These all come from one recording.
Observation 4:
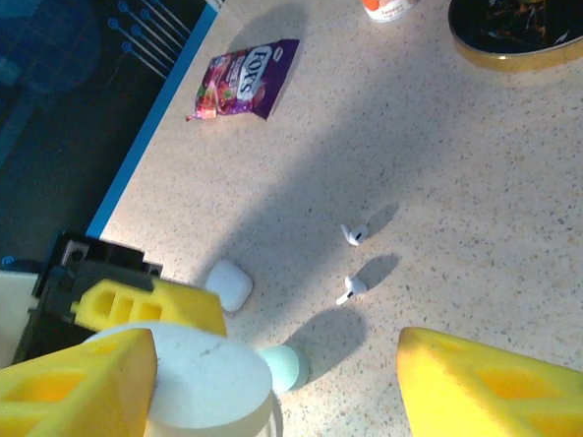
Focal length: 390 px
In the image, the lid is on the left.
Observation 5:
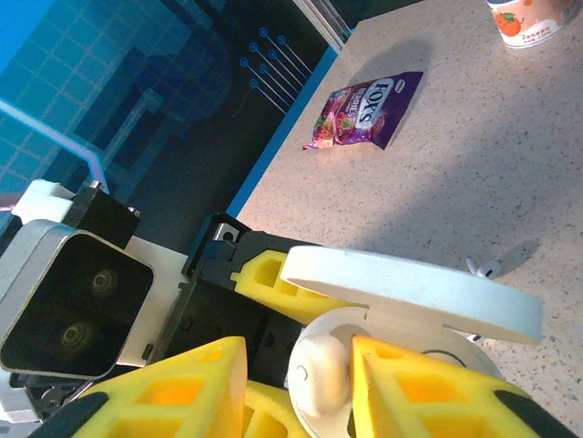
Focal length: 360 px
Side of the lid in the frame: right.
